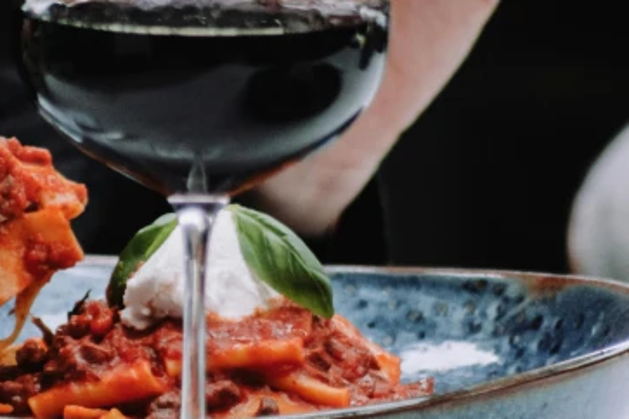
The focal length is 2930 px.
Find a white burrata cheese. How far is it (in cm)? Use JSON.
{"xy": [219, 288], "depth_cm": 81.6}
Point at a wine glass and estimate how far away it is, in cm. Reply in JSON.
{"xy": [198, 32], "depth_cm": 69.3}
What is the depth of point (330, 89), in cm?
71.2
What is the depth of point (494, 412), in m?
0.75
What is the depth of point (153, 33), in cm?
69.4
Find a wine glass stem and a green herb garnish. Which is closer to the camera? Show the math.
Wine glass stem: at (194, 400), depth ≈ 70.1 cm
Green herb garnish: at (283, 260), depth ≈ 80.4 cm
Compare the depths: 70.1 < 80.4
Answer: wine glass stem
